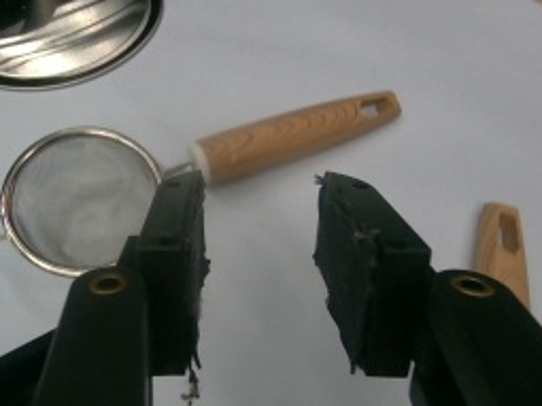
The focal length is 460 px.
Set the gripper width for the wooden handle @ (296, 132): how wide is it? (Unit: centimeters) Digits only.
2.1
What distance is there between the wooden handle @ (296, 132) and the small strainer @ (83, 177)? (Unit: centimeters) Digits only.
11.0
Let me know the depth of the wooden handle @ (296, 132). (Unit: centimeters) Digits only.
22.8
